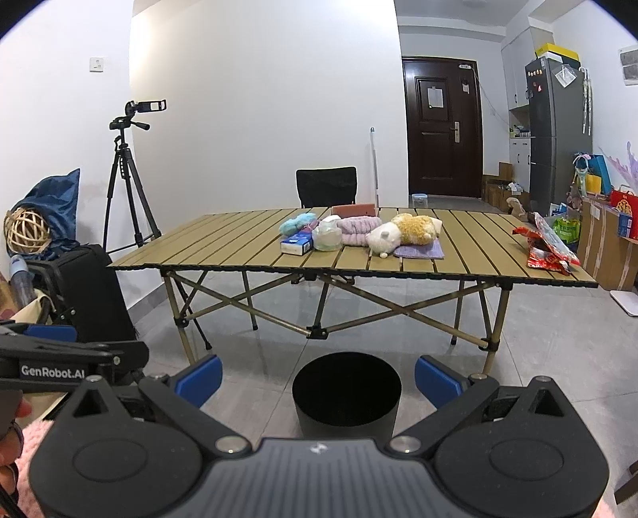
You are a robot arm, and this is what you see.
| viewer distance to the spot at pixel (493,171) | 3.60 meters |
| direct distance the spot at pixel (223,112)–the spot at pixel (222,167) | 0.48 meters |
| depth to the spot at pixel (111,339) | 0.81 meters |
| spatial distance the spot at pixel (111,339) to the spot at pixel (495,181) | 4.60 meters |
